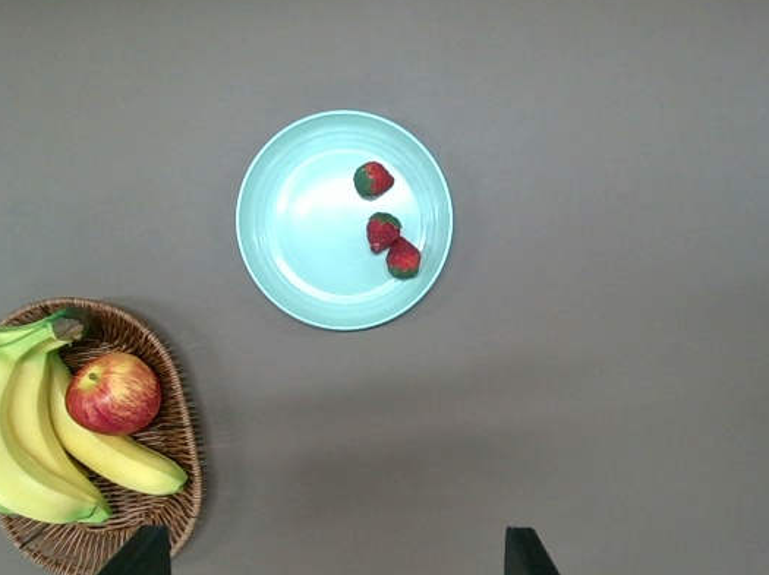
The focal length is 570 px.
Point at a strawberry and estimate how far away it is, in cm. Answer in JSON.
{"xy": [372, 179], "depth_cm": 51.0}
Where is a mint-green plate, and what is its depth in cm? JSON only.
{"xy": [303, 215], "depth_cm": 53.2}
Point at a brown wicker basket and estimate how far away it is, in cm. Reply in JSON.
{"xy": [72, 552], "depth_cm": 55.5}
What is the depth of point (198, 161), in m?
0.53
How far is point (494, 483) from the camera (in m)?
0.57
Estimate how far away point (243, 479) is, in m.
0.57
